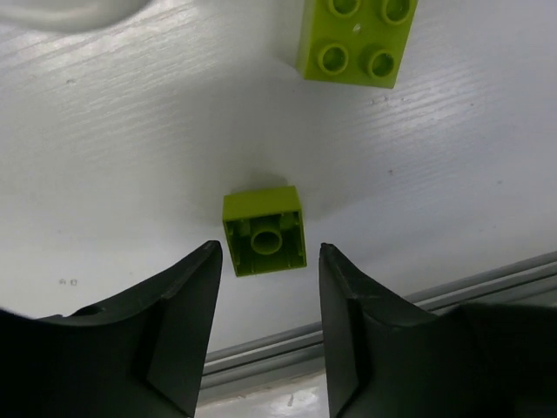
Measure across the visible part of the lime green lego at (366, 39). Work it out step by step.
Real span ≈ 3.4 cm
Edge pixels: (301, 33), (405, 44)
Apparent span = sqrt((405 - 301)^2 + (44 - 33)^2) = 105 px
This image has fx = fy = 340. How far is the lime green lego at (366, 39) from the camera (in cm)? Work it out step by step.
Depth = focal length * real span / apparent span = 340 * 3.4 / 105 = 11.0 cm
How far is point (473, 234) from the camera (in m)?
0.181
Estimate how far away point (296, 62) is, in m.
0.126
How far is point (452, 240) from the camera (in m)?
0.182
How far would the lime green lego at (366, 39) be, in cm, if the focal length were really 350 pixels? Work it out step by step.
Depth = focal length * real span / apparent span = 350 * 3.4 / 105 = 11.3 cm
